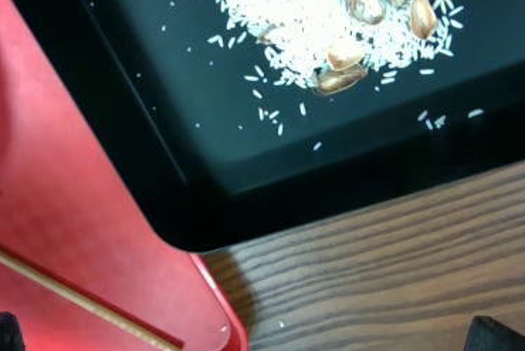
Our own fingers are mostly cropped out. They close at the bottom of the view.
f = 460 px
Input: How close are the fingertips to the red tray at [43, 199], distance-wise?
A. 9.8 inches
B. 4.5 inches
C. 6.7 inches
Output: A
